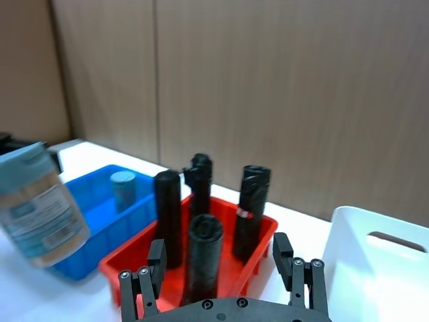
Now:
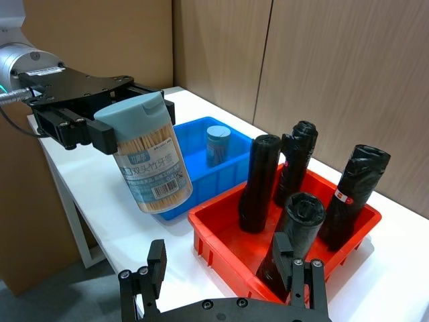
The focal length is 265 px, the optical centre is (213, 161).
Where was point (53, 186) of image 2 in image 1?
out of view
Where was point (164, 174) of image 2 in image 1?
[55, 222]
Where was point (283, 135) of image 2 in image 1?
[183, 168]
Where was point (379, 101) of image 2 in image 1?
[258, 128]
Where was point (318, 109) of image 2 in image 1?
[213, 141]
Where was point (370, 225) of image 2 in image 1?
[270, 233]
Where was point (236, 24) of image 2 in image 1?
[126, 75]
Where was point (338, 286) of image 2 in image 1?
[257, 296]
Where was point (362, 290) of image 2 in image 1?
[277, 293]
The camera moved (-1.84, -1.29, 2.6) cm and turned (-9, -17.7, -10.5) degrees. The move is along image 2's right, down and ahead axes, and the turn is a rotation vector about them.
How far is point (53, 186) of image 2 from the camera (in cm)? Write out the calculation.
Same point in image 1: out of view, so can't triangulate
Depth ≈ 83.6 cm
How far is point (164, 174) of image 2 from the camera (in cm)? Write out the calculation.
Same point in image 1: (55, 222)
Lens distortion: small
Without the rotation = (55, 222) rotated by (9, 17.7, 10.5) degrees = (149, 156)
Disparity in y = 156 − 174 = -18 px
Pixels from centre = 156 − 161 = -5 px
Depth = (focal length × move down − pixels from centre × move ahead) ÷ disparity = (265 × (-1.29) − (-5) × 2.6) ÷ (-18) = (-341.85 − (-13)) ÷ (-18) = -328.85 ÷ (-18) = 18.3 cm
